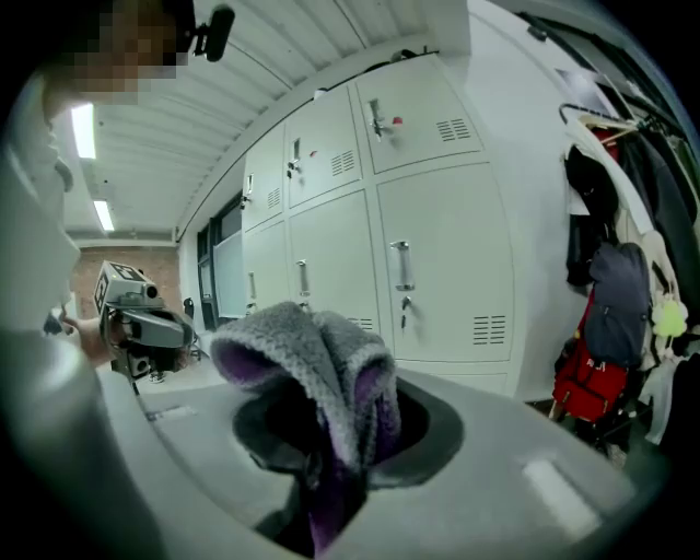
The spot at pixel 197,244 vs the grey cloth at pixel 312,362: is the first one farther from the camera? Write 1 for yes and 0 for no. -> 1
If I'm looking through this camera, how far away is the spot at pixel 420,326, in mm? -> Approximately 341 millimeters.
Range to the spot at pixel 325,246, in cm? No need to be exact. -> Approximately 44 centimeters.
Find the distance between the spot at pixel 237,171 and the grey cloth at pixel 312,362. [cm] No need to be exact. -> Approximately 246 centimeters.
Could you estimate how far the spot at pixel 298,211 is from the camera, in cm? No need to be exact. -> Approximately 49 centimeters.
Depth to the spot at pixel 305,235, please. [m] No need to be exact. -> Approximately 0.47 meters.
